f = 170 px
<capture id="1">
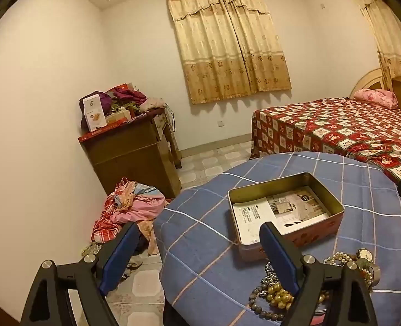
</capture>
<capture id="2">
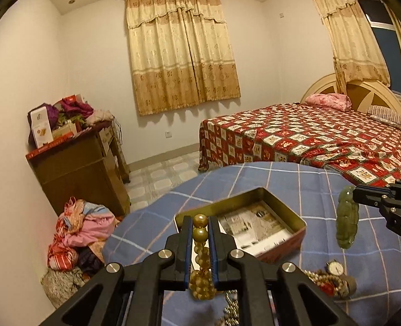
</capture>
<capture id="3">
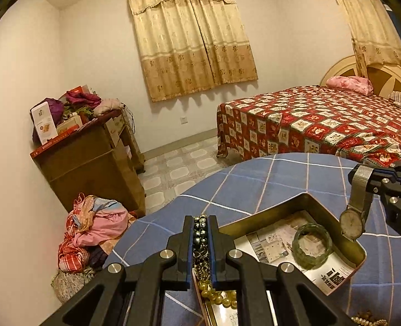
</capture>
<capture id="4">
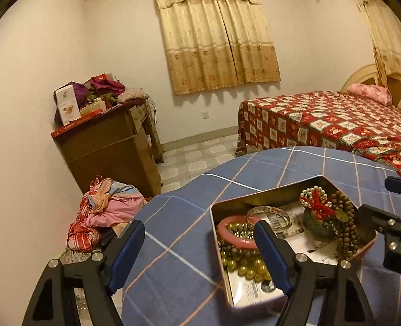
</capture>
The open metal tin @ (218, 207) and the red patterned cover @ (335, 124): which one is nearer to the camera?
The open metal tin

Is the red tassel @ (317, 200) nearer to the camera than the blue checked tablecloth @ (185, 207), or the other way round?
The red tassel

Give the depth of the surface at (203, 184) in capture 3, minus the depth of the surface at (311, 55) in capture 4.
-1.59 metres

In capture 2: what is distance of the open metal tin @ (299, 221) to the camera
0.25 metres

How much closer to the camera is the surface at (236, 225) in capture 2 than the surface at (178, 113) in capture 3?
1.85 metres

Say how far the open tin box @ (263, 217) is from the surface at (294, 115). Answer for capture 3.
0.68 metres

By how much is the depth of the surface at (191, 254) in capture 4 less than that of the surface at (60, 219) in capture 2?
0.61 metres

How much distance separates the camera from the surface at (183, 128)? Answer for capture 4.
2.28 metres

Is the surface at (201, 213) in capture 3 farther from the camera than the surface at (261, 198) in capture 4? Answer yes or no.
Yes

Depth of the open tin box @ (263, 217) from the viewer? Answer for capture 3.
0.23 metres

